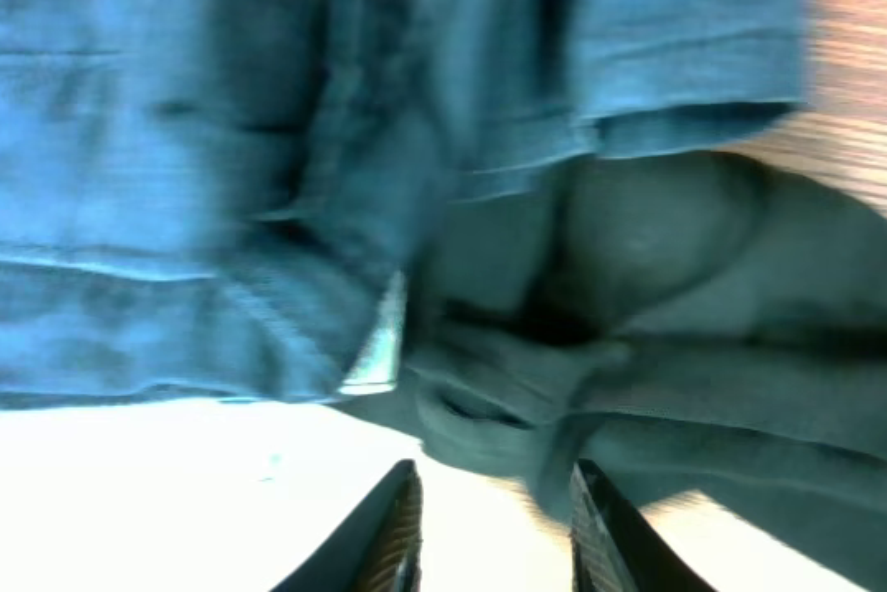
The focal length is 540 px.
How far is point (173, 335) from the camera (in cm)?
10.3
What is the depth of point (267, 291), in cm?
8.3
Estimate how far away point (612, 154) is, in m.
0.121
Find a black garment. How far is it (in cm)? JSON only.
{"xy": [694, 328], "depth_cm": 17.2}
